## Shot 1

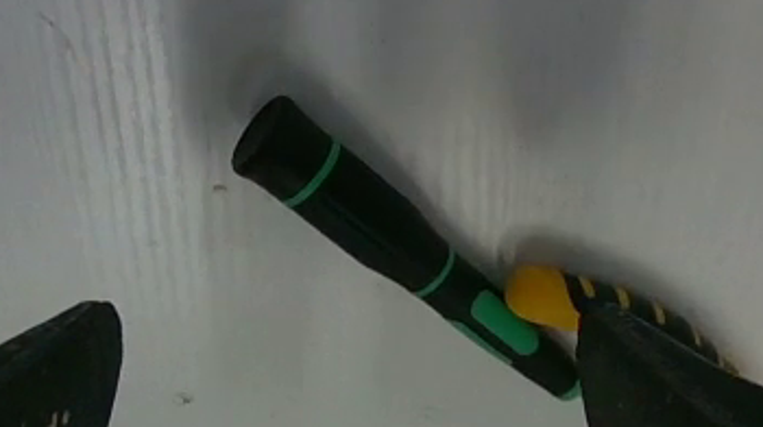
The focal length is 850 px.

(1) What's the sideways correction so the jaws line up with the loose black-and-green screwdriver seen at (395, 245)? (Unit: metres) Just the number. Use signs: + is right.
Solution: 0.009
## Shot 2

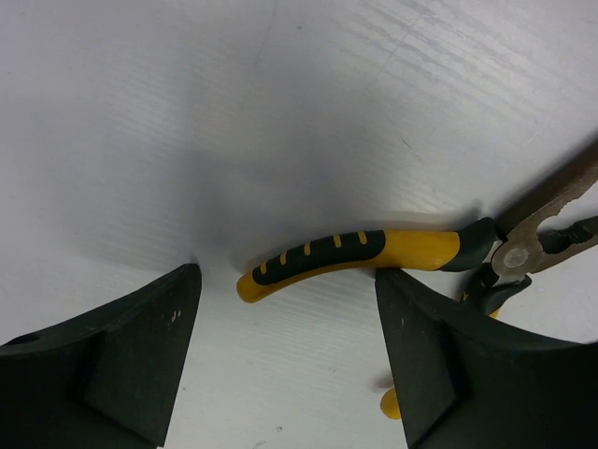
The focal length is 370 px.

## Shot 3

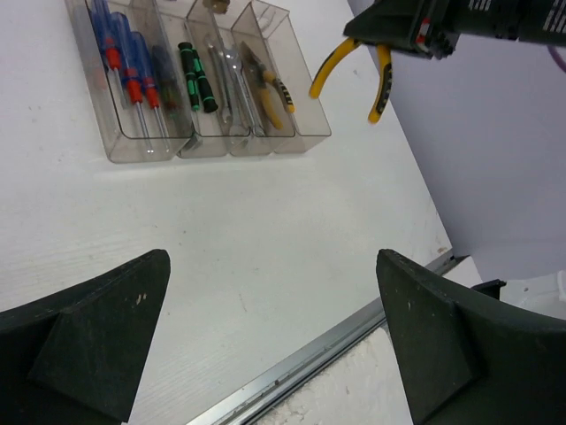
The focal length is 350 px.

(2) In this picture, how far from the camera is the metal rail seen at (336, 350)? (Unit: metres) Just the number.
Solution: 0.477
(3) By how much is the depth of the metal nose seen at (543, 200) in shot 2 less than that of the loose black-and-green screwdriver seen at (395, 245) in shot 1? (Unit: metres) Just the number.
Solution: 0.059
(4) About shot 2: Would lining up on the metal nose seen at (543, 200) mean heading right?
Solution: Yes
